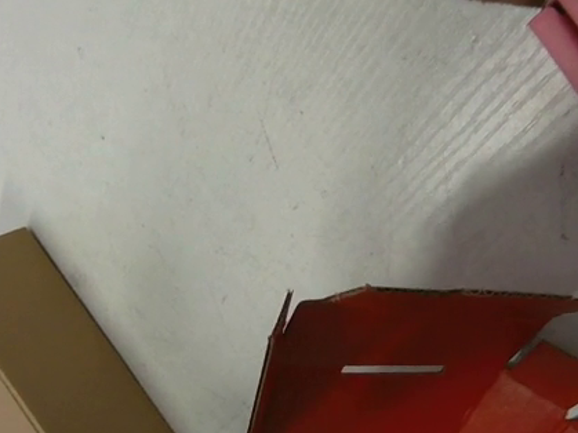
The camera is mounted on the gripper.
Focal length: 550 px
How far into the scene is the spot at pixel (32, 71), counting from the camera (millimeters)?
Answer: I'd say 296 mm.
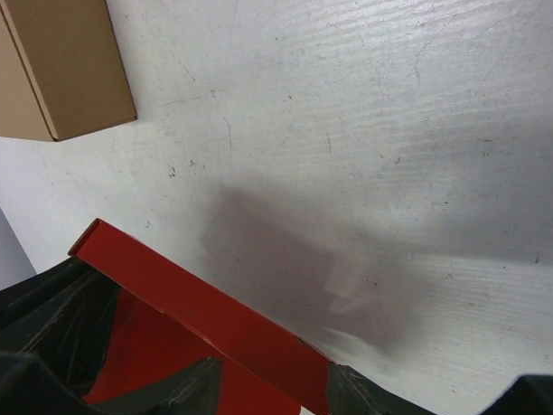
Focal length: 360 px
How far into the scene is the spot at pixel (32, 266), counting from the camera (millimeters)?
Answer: I'd say 660 mm.
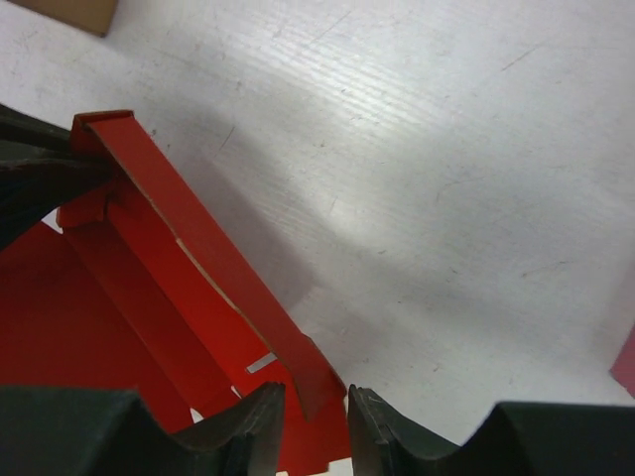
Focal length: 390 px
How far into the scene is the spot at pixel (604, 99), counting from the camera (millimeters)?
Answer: I'd say 165 mm.
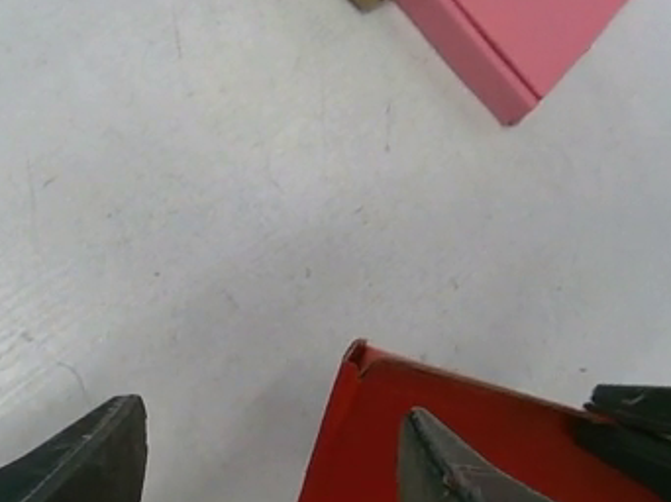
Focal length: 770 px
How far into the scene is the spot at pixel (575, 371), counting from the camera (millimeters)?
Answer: I'd say 373 mm.
